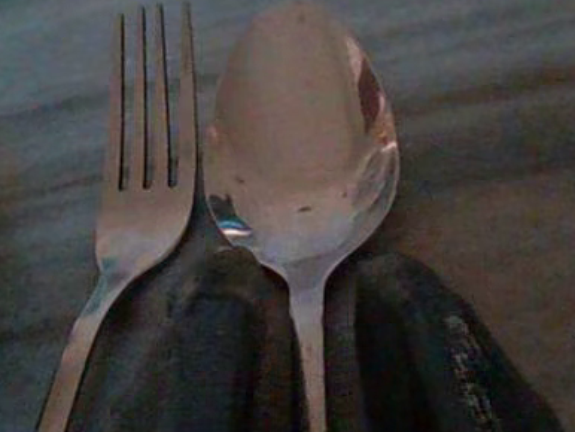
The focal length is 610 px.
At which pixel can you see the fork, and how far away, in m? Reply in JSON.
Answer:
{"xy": [142, 179], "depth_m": 0.124}

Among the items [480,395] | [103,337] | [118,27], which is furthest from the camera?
[118,27]

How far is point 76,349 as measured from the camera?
0.311 feet

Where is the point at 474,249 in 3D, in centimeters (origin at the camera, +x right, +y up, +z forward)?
(3.1, -0.6, 10.3)

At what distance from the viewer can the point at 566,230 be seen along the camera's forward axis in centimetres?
10.3

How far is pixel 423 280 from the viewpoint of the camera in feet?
0.287

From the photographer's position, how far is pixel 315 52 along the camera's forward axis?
0.130 meters

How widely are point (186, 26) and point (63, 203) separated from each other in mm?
66

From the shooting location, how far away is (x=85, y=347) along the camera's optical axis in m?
0.095

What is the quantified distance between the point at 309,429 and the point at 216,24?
0.116m

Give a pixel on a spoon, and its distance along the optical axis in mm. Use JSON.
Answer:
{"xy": [301, 134], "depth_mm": 127}

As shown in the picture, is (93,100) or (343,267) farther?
(93,100)

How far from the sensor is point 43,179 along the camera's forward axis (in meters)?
0.131

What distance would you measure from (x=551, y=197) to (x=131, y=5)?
13.4 cm

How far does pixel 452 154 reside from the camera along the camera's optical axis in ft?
0.382

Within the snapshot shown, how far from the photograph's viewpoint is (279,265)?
11.0 cm

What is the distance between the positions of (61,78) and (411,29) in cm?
9.1

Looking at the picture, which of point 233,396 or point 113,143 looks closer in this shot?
point 233,396

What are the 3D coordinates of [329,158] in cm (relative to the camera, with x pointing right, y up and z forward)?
(0.8, 1.2, 12.4)
